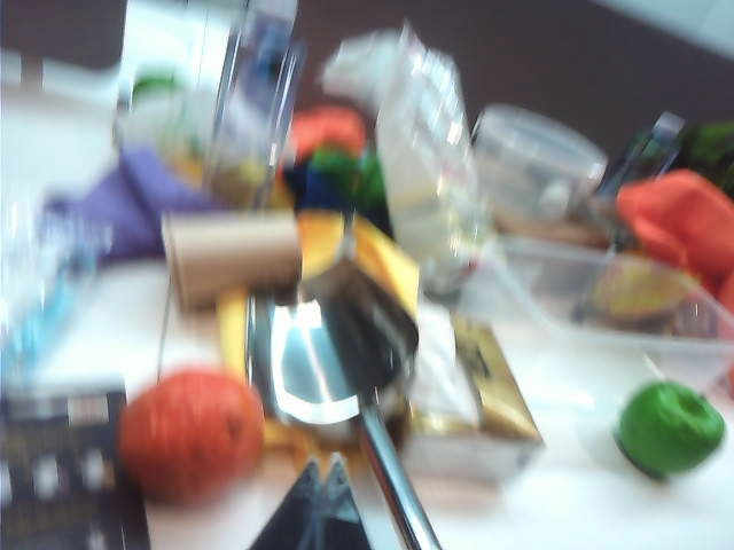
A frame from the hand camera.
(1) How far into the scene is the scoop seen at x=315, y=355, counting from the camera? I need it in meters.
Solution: It's roughly 0.367 meters from the lens.
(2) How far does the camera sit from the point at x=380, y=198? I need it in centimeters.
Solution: Maybe 56.1 centimeters.
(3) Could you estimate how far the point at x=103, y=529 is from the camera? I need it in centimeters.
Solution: Close to 26.2 centimeters.
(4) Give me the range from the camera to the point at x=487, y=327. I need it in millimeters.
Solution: 451 millimeters.
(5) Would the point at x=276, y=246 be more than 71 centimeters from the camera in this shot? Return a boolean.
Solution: false
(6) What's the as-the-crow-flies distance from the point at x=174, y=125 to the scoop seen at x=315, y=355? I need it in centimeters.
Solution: Looks like 32.4 centimeters.
